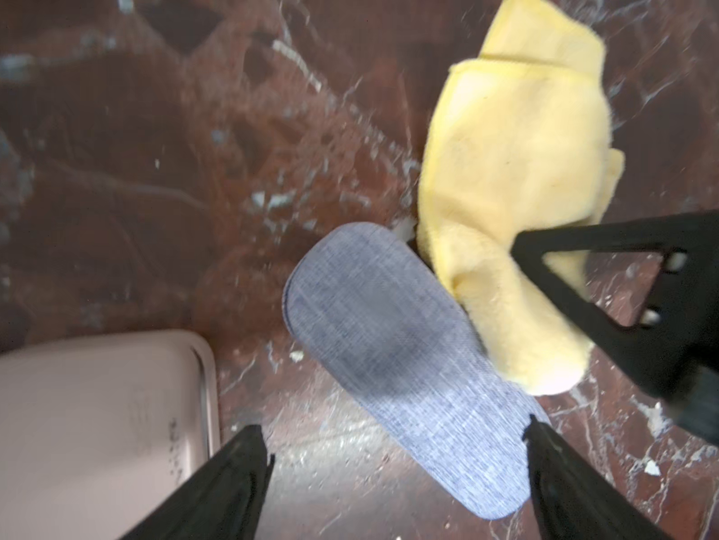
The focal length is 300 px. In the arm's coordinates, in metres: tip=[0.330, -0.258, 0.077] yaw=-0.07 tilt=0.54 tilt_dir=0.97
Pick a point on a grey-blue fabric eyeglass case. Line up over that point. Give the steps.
Grey-blue fabric eyeglass case: at (394, 350)
Where the gripper would land: (368, 390)
Gap right in the image ≈ 0.011 m
Gap up in the image ≈ 0.017 m
Image right, in the arm's axes = (cos(yaw), sin(yaw)) = (cos(-0.07), sin(-0.07)) = (0.998, -0.070)
Image up, in the arm's axes = (-sin(yaw), cos(yaw)) = (0.070, 0.998)
Move = gap right * image right + gap up * image up = 0.011 * (0.998, -0.070) + 0.017 * (0.070, 0.998) = (0.012, 0.016) m
Goal = tip + move = (0.330, -0.258) + (0.012, 0.016) = (0.342, -0.242) m
Length of the move = sqrt(0.012^2 + 0.016^2) = 0.02000 m
Lined up already (within 0.02 m)? 0.02000 >= 0.02, so no
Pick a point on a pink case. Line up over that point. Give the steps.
Pink case: at (82, 421)
Where the gripper would land: (368, 390)
Gap right in the image ≈ -0.101 m
Gap up in the image ≈ 0.002 m
Image right, in the arm's axes = (cos(yaw), sin(yaw)) = (cos(-0.07), sin(-0.07)) = (0.998, -0.070)
Image up, in the arm's axes = (-sin(yaw), cos(yaw)) = (0.070, 0.998)
Move = gap right * image right + gap up * image up = -0.101 * (0.998, -0.070) + 0.002 * (0.070, 0.998) = (-0.101, 0.009) m
Goal = tip + move = (0.330, -0.258) + (-0.101, 0.009) = (0.229, -0.249) m
Length of the move = sqrt((-0.101)^2 + 0.009^2) = 0.101 m
Lined up already (within 0.02 m)? 0.101 >= 0.02, so no
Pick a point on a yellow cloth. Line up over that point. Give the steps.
Yellow cloth: at (516, 163)
Where the gripper would land: (368, 390)
Gap right in the image ≈ 0.072 m
Gap up in the image ≈ 0.097 m
Image right, in the arm's axes = (cos(yaw), sin(yaw)) = (cos(-0.07), sin(-0.07)) = (0.998, -0.070)
Image up, in the arm's axes = (-sin(yaw), cos(yaw)) = (0.070, 0.998)
Move = gap right * image right + gap up * image up = 0.072 * (0.998, -0.070) + 0.097 * (0.070, 0.998) = (0.079, 0.092) m
Goal = tip + move = (0.330, -0.258) + (0.079, 0.092) = (0.409, -0.166) m
Length of the move = sqrt(0.079^2 + 0.092^2) = 0.121 m
Lined up already (within 0.02 m)? 0.121 >= 0.02, so no
